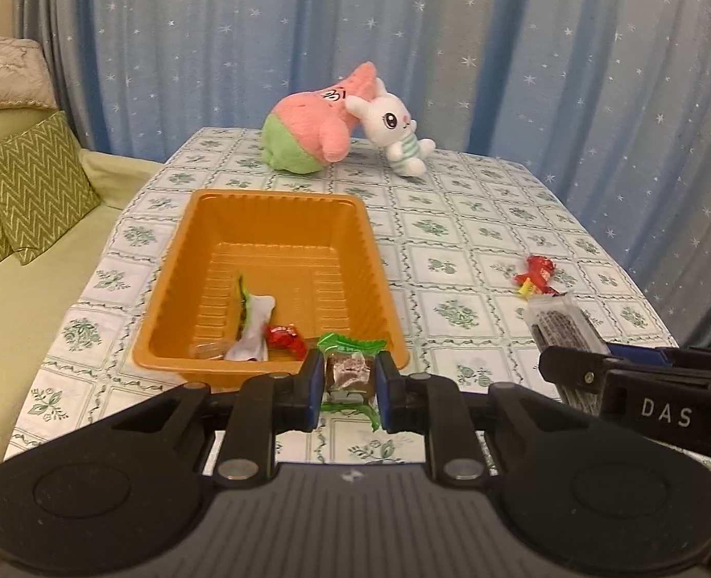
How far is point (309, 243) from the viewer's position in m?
0.491

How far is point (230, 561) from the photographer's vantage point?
4.1 centimetres

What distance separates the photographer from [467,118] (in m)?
0.805

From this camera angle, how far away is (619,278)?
21.36 inches

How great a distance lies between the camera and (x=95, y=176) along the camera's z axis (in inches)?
40.25

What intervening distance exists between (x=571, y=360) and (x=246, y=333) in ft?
0.885

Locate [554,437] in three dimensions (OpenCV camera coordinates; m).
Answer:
(0.040, 0.031, 0.066)

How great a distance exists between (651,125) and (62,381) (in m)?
1.256

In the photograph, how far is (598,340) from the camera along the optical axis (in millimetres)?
180

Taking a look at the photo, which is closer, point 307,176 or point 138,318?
point 138,318

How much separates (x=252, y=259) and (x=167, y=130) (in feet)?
2.969

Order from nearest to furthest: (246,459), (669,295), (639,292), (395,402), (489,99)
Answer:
(246,459), (395,402), (639,292), (489,99), (669,295)

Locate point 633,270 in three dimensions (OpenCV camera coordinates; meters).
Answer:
(0.963, -0.047, 1.084)

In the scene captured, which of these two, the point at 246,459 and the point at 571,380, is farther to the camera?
the point at 571,380

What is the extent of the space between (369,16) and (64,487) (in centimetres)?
98.7

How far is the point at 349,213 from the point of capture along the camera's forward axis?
1.555 ft

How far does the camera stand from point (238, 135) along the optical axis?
77.0 cm

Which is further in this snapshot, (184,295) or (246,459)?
(184,295)

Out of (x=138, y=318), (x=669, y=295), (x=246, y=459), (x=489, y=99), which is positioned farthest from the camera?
(x=669, y=295)

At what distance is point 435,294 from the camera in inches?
18.03

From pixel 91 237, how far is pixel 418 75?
1.027 meters

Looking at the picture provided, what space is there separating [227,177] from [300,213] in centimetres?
22.2

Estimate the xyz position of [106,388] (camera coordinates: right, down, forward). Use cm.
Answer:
(-22.6, 9.5, 29.1)
